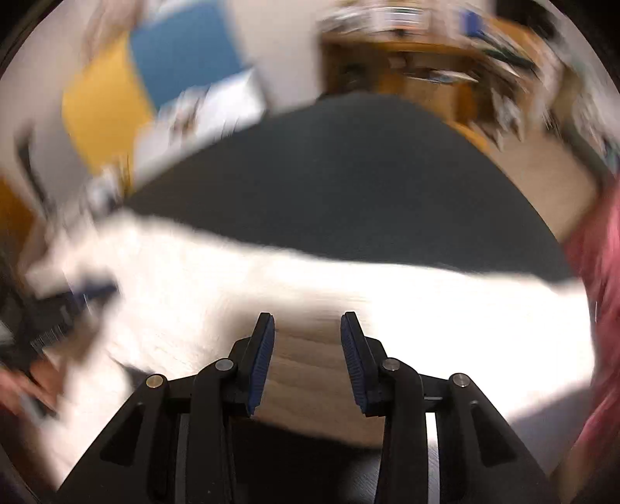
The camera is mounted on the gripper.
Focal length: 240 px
Query: Report the depth value at pixel (x=136, y=423). [cm] No need to be exact. Return JSON.
Result: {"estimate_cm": 5}
Query: quick q: pixel (x=482, y=325) under 20cm from the cam? Return JSON.
Result: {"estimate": true}
Query: Judging by depth only, is pixel (x=111, y=172) nearer to the viewer than pixel (x=216, y=234)? Return JSON.
Result: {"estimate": false}
